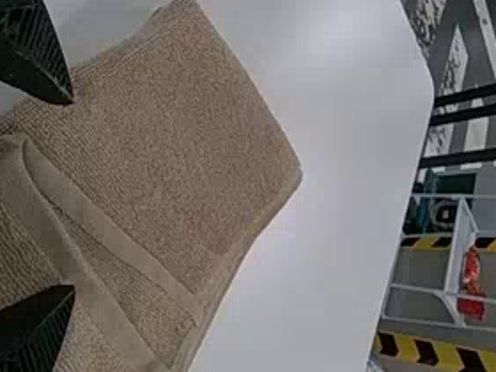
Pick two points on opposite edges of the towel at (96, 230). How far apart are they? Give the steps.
Physical size ≈ 18.2 cm
Opposite edges: (15, 108), (187, 368)
Size in the image = √((187 - 15)² + (368 - 108)²) = 312 px
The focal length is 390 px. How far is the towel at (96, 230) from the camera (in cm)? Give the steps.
Distance = focal length × physical size / size in the image = 390 × 18.2 / 312 = 22.8 cm
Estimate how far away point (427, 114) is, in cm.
63.9
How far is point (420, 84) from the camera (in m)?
0.635
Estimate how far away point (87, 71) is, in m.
0.215
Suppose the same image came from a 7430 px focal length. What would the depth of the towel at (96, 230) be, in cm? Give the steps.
Distance = focal length × physical size / size in the image = 7430 × 18.2 / 312 = 433.4 cm
